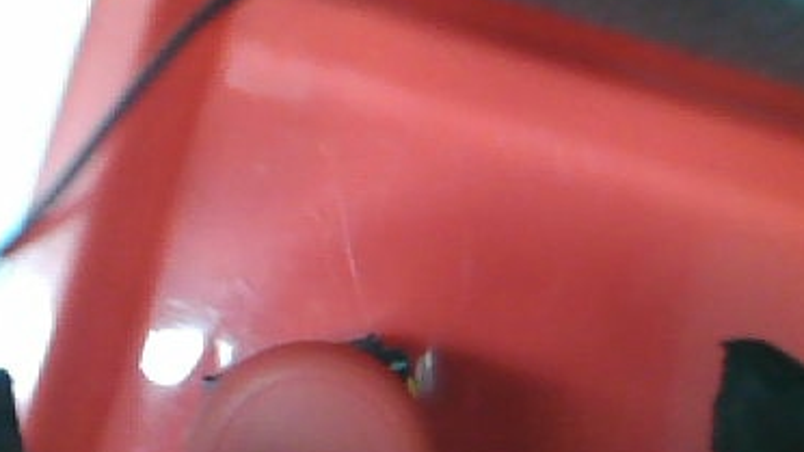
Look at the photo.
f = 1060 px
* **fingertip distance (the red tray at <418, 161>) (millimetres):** 130
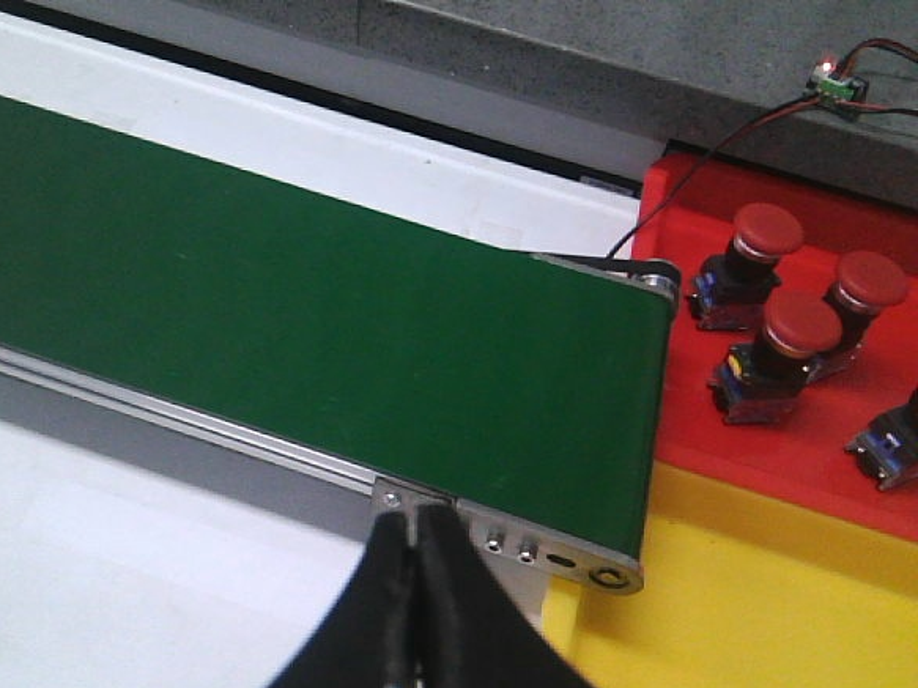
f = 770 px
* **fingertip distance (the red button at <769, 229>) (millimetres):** 379
